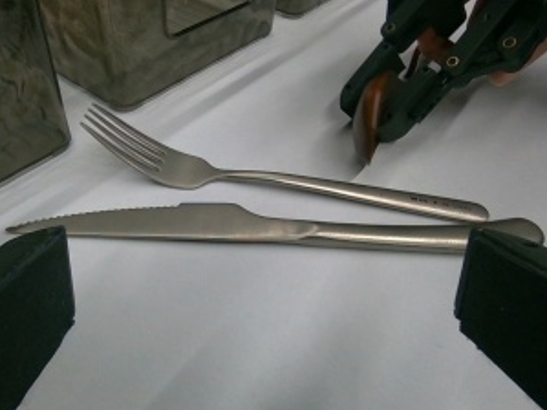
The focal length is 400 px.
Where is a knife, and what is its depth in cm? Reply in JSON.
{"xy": [200, 222], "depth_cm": 17.2}
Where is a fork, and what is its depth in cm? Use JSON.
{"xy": [176, 169], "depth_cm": 19.3}
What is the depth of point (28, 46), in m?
0.157
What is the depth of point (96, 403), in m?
0.125
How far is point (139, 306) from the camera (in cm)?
14.7
